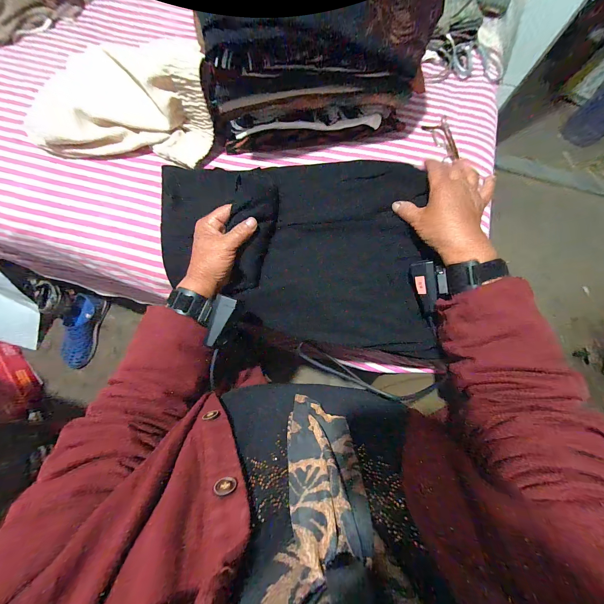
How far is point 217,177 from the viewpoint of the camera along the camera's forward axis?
42.0 cm

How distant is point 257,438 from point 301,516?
0.081 meters

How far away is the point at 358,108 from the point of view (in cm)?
43.4

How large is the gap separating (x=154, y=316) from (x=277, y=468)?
22.5 centimetres

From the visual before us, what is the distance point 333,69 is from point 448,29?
342mm

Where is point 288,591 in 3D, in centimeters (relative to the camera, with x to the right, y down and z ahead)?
(-0.7, 14.9, 13.2)

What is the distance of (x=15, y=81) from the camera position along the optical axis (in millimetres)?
524

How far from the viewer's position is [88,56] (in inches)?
18.56

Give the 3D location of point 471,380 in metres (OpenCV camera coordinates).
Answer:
(0.190, 0.087, 0.287)

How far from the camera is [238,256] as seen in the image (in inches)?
14.83

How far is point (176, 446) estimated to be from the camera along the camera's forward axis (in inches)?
8.57

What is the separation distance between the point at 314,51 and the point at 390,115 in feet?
0.528

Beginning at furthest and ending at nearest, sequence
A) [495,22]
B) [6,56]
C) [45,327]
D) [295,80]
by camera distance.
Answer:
[45,327]
[495,22]
[6,56]
[295,80]

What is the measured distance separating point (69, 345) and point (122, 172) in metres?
0.780

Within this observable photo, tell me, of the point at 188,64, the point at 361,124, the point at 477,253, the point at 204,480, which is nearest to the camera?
the point at 204,480

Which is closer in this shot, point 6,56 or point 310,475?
point 310,475

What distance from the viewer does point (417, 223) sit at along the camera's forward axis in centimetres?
35.4

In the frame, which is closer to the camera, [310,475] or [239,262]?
[310,475]

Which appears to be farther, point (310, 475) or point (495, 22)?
point (495, 22)

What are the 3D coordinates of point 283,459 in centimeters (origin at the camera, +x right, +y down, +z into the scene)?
(-1.5, 13.2, 21.6)

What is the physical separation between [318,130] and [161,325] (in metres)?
0.411

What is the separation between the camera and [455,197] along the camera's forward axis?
1.084 ft

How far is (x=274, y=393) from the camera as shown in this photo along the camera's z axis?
0.343m
